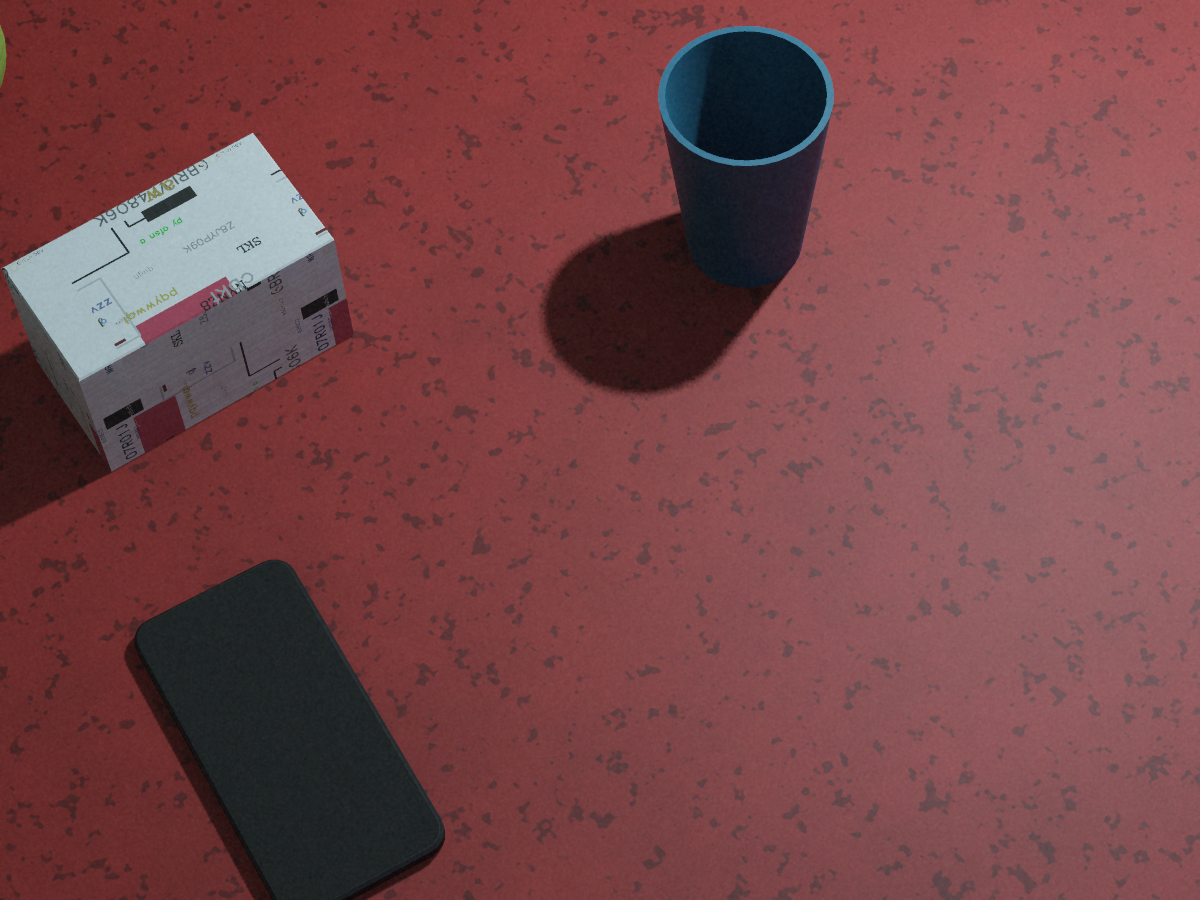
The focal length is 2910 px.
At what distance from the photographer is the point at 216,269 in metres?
1.264

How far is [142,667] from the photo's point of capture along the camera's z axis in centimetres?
125.3

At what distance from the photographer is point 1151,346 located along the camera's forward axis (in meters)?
1.316

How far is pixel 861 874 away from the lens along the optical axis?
3.910 ft

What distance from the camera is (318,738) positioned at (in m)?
1.224

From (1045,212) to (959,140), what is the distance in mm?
57

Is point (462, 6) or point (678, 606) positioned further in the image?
point (462, 6)

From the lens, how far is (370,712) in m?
1.229

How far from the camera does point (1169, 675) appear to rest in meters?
1.232

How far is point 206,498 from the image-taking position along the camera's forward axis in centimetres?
129.5

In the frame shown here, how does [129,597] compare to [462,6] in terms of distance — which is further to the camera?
[462,6]

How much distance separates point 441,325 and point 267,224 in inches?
4.12

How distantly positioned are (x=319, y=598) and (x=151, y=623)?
7.3cm

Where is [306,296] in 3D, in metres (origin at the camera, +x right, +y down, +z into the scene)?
(-0.130, -0.068, 1.290)

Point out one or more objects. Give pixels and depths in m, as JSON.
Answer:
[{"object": "cup", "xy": [745, 119], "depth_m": 1.323}]

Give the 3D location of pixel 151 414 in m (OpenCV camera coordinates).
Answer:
(-0.199, -0.016, 1.288)

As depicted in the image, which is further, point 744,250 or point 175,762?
point 744,250

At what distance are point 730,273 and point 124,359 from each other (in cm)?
28.0
